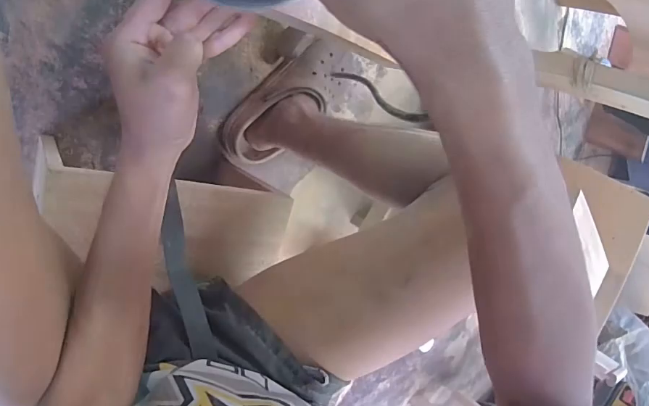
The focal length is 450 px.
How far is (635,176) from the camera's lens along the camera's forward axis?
5.591ft

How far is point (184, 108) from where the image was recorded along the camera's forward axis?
25.2cm

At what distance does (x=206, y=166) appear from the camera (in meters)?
0.68

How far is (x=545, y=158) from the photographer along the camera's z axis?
164 millimetres

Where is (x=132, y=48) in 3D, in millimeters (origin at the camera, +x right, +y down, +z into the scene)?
(-112, -96, 241)

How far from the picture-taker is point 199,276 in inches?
20.46

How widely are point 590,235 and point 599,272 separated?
0.17 meters

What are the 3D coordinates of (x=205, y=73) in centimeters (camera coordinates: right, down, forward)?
(-17.1, -19.7, 63.4)

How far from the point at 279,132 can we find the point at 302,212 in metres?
0.23

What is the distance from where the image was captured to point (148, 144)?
0.26 meters

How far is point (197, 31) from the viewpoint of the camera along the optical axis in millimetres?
278

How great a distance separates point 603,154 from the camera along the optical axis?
5.295ft

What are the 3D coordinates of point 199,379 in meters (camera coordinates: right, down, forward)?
(-0.089, 0.129, 0.302)

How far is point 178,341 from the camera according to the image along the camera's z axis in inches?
14.84
